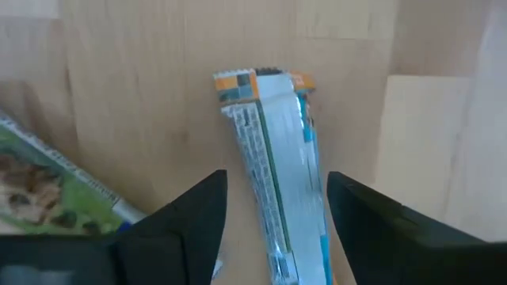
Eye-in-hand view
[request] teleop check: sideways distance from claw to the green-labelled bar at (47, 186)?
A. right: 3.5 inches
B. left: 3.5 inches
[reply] B
